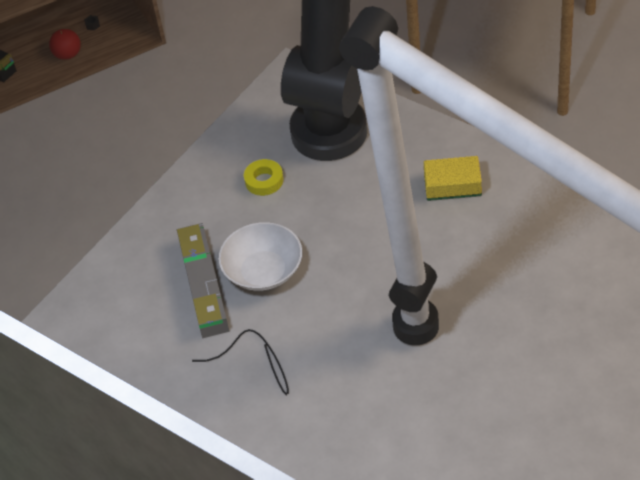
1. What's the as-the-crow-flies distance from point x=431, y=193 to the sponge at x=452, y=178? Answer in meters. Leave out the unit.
0.04
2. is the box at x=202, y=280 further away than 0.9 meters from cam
yes
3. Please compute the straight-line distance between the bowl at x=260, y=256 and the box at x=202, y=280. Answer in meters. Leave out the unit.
0.11
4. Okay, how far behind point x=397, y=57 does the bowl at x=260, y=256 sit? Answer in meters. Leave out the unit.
0.58
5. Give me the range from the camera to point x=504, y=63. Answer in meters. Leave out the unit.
3.85
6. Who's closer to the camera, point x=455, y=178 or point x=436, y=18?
point x=455, y=178
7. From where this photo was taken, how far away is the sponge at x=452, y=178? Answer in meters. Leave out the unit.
2.34
